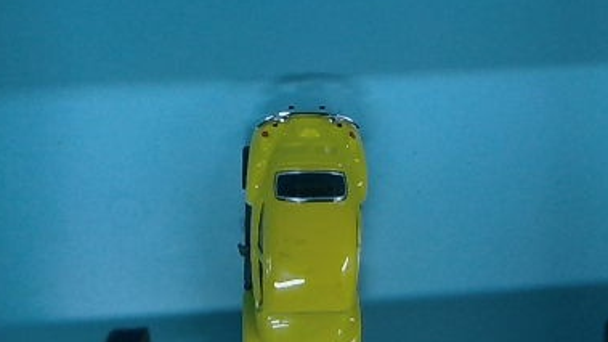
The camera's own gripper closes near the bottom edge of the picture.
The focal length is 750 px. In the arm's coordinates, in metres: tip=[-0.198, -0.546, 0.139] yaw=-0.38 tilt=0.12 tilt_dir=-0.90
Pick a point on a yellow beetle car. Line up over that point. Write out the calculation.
Yellow beetle car: pixel (305, 169)
Going straight down, the gripper lands at: (320, 185)
Error right in the image ≈ -0.005 m
Error up in the image ≈ 0.005 m
Image right, in the arm's axes = (cos(yaw), sin(yaw)) = (cos(-0.38), sin(-0.38)) = (0.929, -0.371)
Image up, in the arm's axes = (-sin(yaw), cos(yaw)) = (0.371, 0.929)
Move = error right · image right + error up · image up = -0.005 · (0.929, -0.371) + 0.005 · (0.371, 0.929) = (-0.003, 0.007) m
New position = tip + move = (-0.198, -0.546) + (-0.003, 0.007) = (-0.201, -0.539) m
Distance to move = √((-0.003)² + 0.007²) = 0.008 m
Lined up before the move (within 0.02 m)? 0.008 < 0.02, so yes
